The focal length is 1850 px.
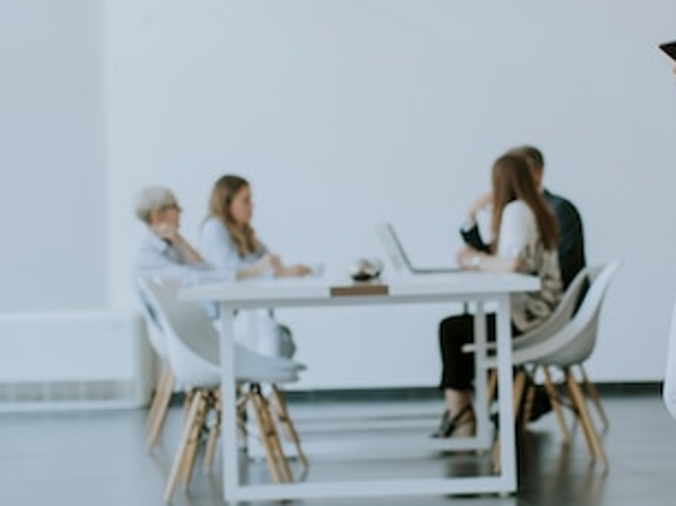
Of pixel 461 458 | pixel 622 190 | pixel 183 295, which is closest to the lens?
pixel 183 295

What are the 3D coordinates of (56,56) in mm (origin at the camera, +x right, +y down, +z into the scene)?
(-2016, -1412, 13330)

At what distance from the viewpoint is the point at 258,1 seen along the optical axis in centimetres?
1291

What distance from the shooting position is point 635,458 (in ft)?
28.2

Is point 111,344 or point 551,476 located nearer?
point 551,476

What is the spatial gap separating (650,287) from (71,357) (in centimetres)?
402

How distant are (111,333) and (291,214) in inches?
58.4

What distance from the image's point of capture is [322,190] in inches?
504

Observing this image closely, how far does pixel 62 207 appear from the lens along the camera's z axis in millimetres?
13429

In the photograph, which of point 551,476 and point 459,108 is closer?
point 551,476

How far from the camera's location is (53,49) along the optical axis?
43.7ft

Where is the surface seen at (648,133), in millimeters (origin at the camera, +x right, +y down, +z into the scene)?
(2135, -825, 12648)

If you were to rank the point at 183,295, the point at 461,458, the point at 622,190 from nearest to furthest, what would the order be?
the point at 183,295, the point at 461,458, the point at 622,190

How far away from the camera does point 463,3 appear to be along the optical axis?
504 inches

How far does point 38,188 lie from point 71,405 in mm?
1649

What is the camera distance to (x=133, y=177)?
13015 mm

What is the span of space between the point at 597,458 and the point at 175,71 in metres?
5.58

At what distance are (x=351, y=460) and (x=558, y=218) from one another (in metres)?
1.92

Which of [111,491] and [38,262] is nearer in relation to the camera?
[111,491]

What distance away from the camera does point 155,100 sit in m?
12.9

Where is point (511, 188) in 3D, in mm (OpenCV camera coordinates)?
(847, -316, 8989)

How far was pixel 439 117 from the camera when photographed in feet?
41.9

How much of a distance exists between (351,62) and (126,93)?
159cm
